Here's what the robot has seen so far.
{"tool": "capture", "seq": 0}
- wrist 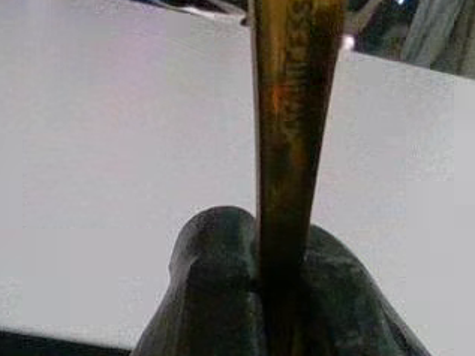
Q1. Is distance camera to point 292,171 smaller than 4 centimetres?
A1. no

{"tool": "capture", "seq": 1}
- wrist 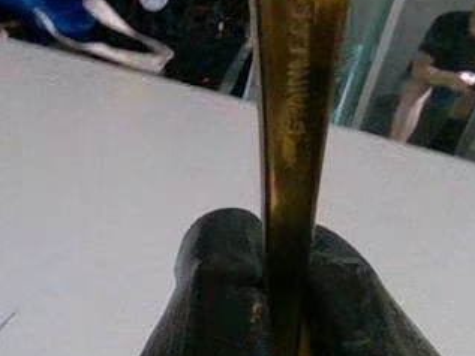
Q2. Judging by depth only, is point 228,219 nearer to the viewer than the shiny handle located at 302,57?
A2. no

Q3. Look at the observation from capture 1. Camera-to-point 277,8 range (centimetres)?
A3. 6.4 centimetres

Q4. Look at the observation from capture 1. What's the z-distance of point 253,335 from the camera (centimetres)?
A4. 6.6 centimetres

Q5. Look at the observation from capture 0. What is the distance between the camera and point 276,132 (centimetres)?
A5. 6.3 centimetres

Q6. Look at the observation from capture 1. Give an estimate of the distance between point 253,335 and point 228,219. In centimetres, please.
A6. 2.5 centimetres

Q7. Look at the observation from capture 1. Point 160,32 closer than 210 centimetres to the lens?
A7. yes

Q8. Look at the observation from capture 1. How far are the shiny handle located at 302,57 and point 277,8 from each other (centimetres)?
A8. 0.6 centimetres

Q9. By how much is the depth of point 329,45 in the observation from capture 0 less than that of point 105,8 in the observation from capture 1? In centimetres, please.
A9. 75.7 centimetres

